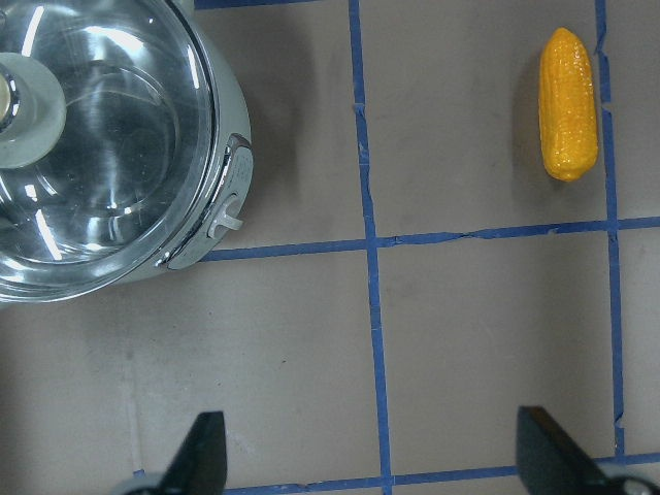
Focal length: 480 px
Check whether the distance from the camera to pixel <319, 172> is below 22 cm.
No.
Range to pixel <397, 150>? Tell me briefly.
In this image, the depth of pixel <397, 150> is roughly 45.6 cm.
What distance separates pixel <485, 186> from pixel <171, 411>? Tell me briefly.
In the real scene, pixel <485, 186> and pixel <171, 411> are separated by 38.0 cm, point to point.
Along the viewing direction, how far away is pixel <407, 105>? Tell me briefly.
From where the picture was taken, pixel <407, 105> is about 45.2 cm away.
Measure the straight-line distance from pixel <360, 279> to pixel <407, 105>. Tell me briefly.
The distance from pixel <360, 279> to pixel <407, 105> is 17.3 cm.
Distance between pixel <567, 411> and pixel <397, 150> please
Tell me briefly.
The real-world distance between pixel <567, 411> and pixel <397, 150> is approximately 31.9 cm.
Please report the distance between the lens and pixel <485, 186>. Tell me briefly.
The distance from the camera to pixel <485, 186> is 46.3 cm.
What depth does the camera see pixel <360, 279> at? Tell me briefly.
Pixel <360, 279> appears at a camera distance of 46.6 cm.
